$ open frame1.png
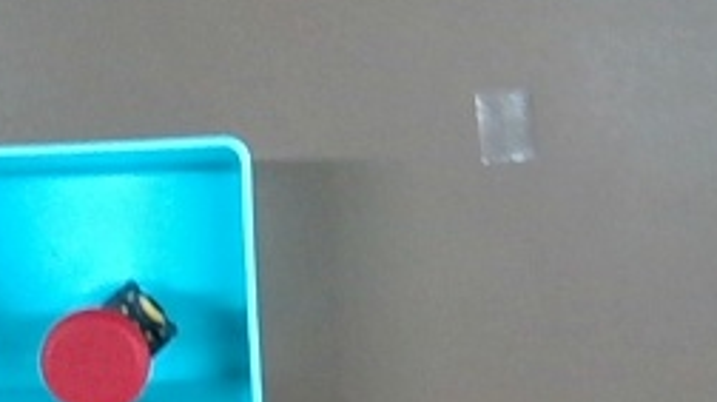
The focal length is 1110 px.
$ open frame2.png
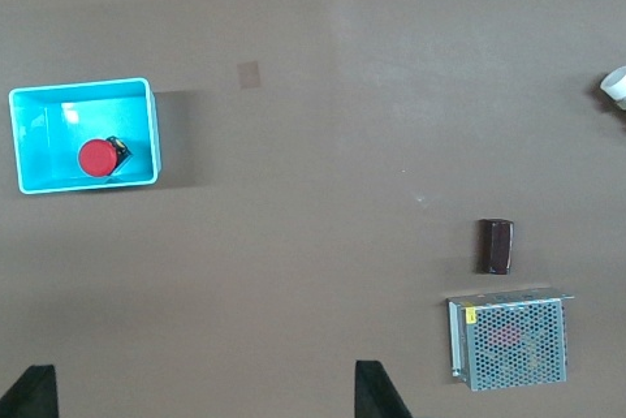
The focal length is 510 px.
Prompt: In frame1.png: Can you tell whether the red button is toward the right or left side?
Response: left

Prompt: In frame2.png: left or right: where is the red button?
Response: left

